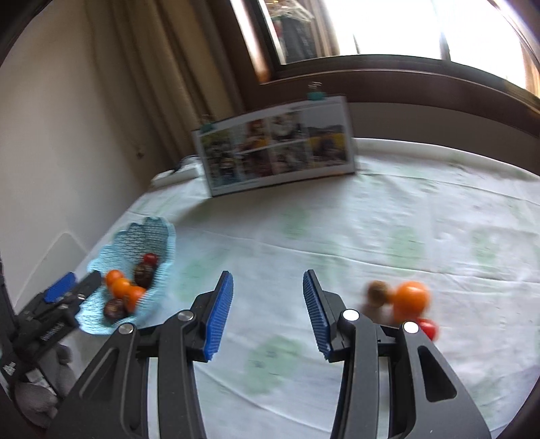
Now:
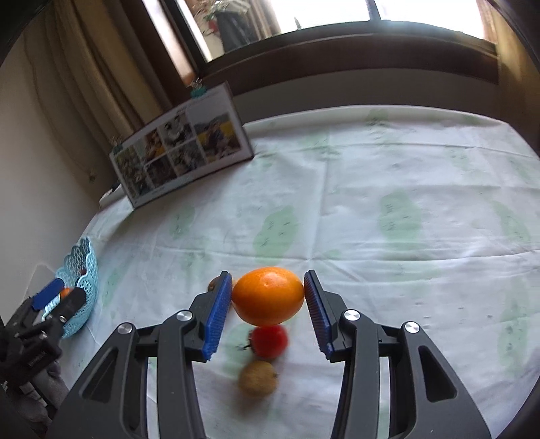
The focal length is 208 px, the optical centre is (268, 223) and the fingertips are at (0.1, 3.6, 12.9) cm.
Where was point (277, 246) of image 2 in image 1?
[409, 259]
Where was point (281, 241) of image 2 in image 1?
[412, 255]
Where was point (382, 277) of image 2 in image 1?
[478, 289]
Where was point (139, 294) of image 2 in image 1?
[249, 295]
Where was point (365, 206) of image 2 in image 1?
[463, 236]
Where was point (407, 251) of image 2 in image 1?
[490, 273]
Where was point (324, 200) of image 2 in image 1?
[435, 227]
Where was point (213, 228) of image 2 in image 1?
[340, 234]
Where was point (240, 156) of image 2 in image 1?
[344, 169]
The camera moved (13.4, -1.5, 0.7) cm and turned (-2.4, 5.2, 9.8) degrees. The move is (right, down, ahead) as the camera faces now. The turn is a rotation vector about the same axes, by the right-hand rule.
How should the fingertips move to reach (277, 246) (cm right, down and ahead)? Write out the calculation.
Same point in image 1: (409, 259)
Lens distortion: too large to triangulate
Depth ≈ 19.8 cm
Right of the camera = (x - centre x) · depth / focal length = (277 - 268) · 19.8 / 208 = 0.9 cm
Down from the camera = (y - centre y) · depth / focal length = (246 - 223) · 19.8 / 208 = 2.2 cm
Offset = (right, down, depth) - fingertips = (0.9, 2.2, 19.8) - (0.1, 3.6, 12.9) = (0.8, -1.4, 6.9) cm
Between the fingers? no
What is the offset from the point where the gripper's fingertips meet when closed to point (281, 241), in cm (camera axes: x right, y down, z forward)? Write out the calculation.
Same point in image 1: (412, 255)
Lens distortion: too large to triangulate
Depth ≈ 20.0 cm
Right of the camera = (x - centre x) · depth / focal length = (281 - 268) · 20.0 / 208 = 1.2 cm
Down from the camera = (y - centre y) · depth / focal length = (241 - 223) · 20.0 / 208 = 1.7 cm
Offset = (right, down, depth) - fingertips = (1.2, 1.7, 20.0) - (0.1, 3.6, 12.9) = (1.1, -1.9, 7.1) cm
Between the fingers? no
